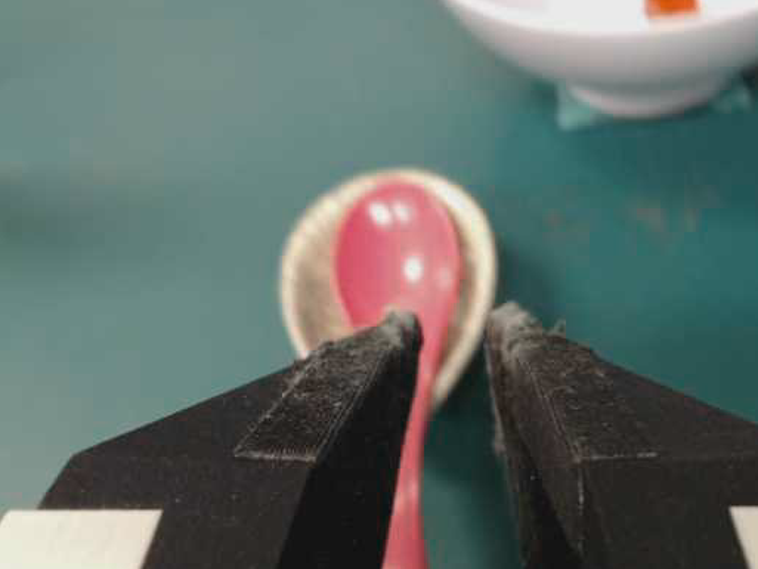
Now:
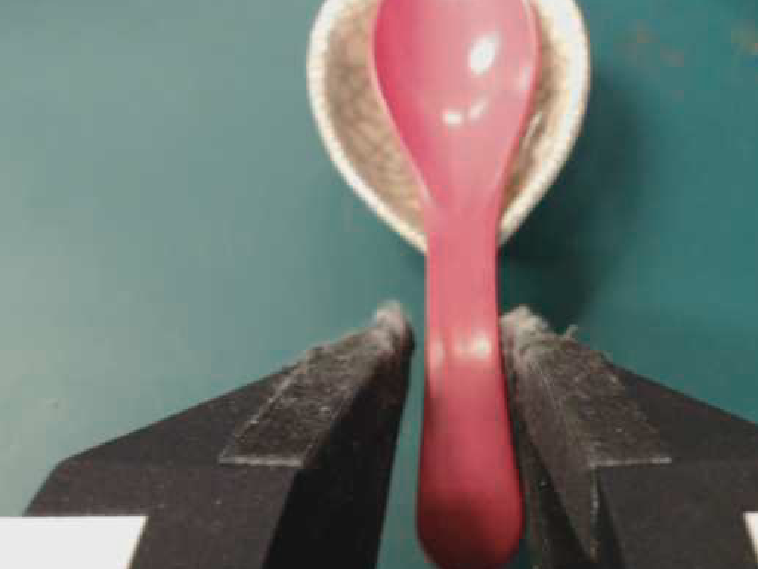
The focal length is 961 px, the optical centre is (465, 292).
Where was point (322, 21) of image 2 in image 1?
[287, 252]
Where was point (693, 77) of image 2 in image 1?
[595, 250]
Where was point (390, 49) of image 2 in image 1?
[341, 265]
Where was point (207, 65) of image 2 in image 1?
[208, 289]
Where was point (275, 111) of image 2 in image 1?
[262, 320]
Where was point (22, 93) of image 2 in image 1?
[65, 330]
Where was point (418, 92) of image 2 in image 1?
[365, 296]
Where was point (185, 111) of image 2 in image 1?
[192, 329]
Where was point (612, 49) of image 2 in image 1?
[528, 235]
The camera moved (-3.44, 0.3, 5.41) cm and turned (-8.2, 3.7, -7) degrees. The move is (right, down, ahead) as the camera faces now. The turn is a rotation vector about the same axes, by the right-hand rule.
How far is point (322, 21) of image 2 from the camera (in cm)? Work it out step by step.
Same point in image 1: (287, 252)
Lens distortion: small
Without the rotation = (287, 252) rotated by (8.2, -3.7, 7) degrees = (233, 85)
Shift in x = 233 − 322 = -89 px
Pixels from centre = 233 − 465 = -232 px
Depth = (focal length × move right − pixels from centre × move ahead) ÷ shift = (961 × (-3.44) − (-232) × 5.41) ÷ (-89) = (-3305.84 − (-1255.12)) ÷ (-89) = -2050.72 ÷ (-89) = 23.0 cm
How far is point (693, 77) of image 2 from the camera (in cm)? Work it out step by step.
Same point in image 1: (595, 250)
Lens distortion: small
Without the rotation = (595, 250) rotated by (8.2, -3.7, 7) degrees = (546, 124)
Shift in x = 546 − 693 = -147 px
Pixels from centre = 546 − 465 = 81 px
Depth = (focal length × move right − pixels from centre × move ahead) ÷ shift = (961 × (-3.44) − 81 × 5.41) ÷ (-147) = (-3305.84 − 438.21) ÷ (-147) = -3744.05 ÷ (-147) = 25.5 cm
